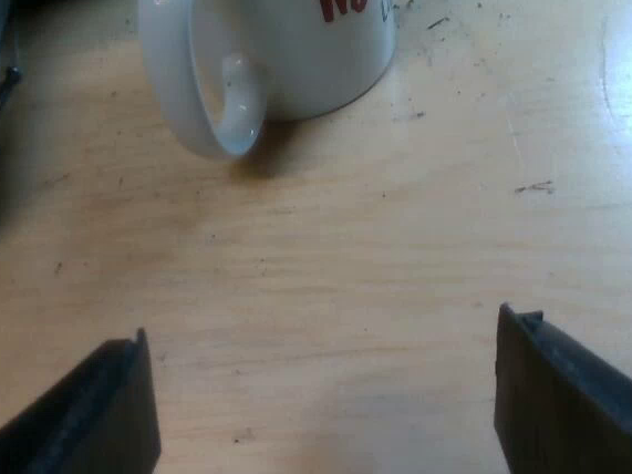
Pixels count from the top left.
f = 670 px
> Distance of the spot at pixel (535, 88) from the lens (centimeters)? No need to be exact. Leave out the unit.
25
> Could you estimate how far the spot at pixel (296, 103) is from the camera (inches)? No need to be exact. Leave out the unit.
10
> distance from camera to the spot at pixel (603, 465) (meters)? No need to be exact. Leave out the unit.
0.08
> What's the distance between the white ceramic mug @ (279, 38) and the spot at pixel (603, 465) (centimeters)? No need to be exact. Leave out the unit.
19
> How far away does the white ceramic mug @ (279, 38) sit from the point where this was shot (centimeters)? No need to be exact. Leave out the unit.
23
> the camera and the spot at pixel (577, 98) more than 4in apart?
Yes.
